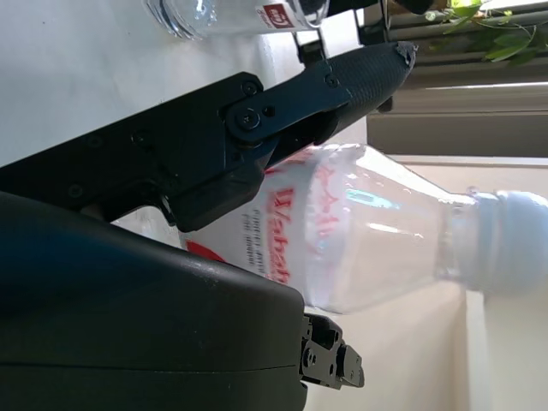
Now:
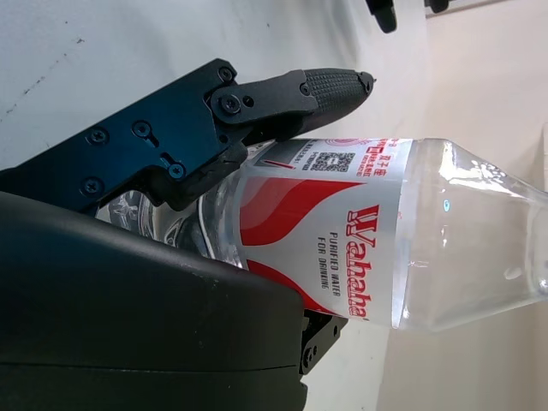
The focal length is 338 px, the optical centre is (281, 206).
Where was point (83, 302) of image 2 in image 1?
on the gripper
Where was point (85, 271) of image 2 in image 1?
on the gripper
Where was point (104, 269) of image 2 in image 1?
on the gripper
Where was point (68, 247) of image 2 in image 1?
on the gripper
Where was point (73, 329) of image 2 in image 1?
on the gripper
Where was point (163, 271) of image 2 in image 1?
on the gripper
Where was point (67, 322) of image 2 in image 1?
on the gripper
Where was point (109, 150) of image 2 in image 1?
on the gripper
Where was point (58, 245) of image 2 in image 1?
on the gripper
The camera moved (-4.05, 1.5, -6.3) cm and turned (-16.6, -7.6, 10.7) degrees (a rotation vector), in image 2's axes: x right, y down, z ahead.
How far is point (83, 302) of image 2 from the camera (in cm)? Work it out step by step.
In image 1: it moves with the camera, so can't triangulate
Estimated depth ≈ 5.0 cm
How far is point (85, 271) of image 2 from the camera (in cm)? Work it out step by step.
In image 1: it moves with the camera, so can't triangulate
Estimated depth ≈ 5.1 cm
